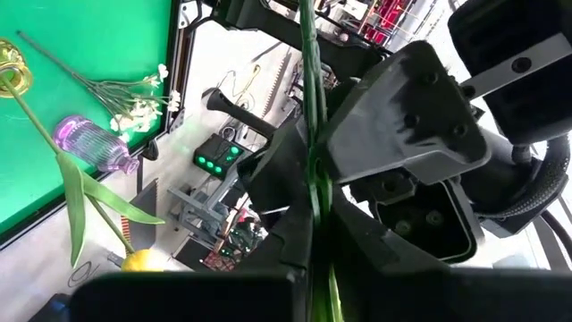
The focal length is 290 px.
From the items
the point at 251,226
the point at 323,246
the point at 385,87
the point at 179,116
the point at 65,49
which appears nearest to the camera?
the point at 323,246

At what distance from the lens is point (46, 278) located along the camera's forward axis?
2.094 m

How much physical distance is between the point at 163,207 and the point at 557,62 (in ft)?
13.275

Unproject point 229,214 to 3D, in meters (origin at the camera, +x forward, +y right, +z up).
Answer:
(3.733, -0.725, -0.693)

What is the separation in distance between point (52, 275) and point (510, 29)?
287.3 centimetres

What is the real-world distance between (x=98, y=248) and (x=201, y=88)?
178.8 centimetres

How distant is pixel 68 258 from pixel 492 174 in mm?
2825

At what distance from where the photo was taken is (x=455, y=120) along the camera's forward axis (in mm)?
123

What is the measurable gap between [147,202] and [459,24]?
3.517 m

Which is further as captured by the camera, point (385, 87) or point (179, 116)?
point (179, 116)

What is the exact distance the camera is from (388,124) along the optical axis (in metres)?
0.120

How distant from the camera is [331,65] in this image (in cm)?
51.4

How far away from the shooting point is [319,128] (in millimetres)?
106

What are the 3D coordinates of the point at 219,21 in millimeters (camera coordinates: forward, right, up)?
(536, -123, 259)

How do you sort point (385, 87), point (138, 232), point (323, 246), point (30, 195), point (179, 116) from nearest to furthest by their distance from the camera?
1. point (323, 246)
2. point (385, 87)
3. point (30, 195)
4. point (179, 116)
5. point (138, 232)

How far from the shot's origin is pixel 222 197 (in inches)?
152.21

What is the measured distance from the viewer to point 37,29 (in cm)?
36.9

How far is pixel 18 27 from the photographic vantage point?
348mm

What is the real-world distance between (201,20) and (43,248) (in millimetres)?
2125

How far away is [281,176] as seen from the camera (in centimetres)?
12.9

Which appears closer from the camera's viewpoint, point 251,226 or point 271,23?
point 271,23

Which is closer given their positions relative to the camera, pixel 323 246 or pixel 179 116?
pixel 323 246

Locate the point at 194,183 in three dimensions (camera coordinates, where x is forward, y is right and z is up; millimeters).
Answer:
(4347, -1370, -350)
